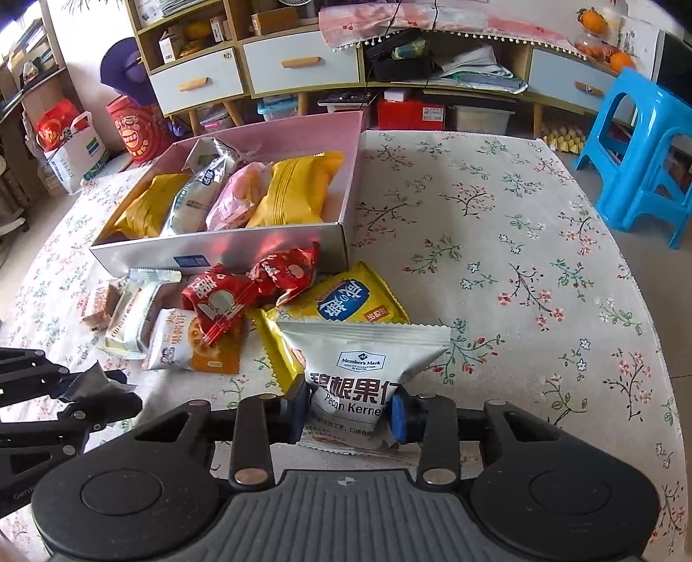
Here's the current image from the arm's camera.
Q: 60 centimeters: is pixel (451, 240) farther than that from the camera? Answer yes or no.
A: no
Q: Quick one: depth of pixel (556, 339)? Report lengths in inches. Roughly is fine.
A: 7 inches
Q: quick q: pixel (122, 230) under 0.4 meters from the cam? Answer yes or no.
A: yes
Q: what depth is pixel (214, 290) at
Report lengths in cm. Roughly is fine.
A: 19 centimeters
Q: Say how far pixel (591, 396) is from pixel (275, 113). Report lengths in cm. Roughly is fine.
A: 120 centimeters
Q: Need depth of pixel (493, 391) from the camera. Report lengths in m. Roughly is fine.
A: 0.17 meters
